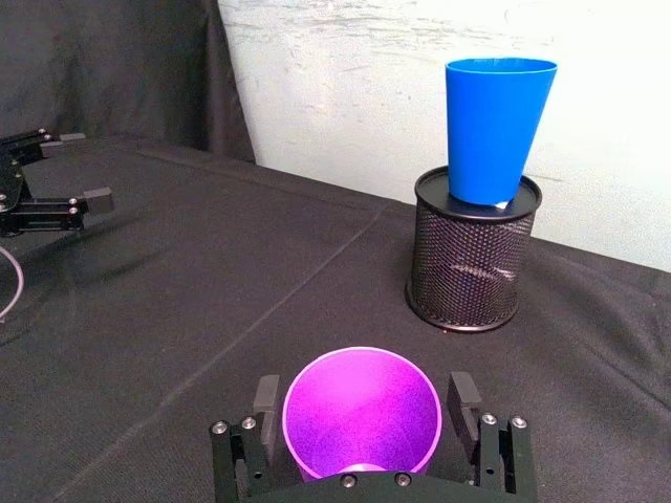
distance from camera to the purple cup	17.6 centimeters
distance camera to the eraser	eraser not found
